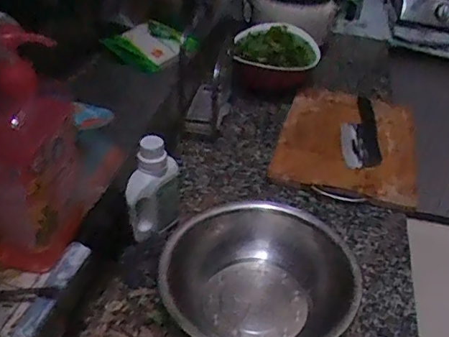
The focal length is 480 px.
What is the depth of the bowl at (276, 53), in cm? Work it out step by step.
Endpoints: (232, 57), (320, 57)
Actual span ≈ 23.6 cm
Span in the image = 320 - 232 = 88 px
Depth = focal length · actual span / span in the image = 480 · 23.6 / 88 = 128.7 cm
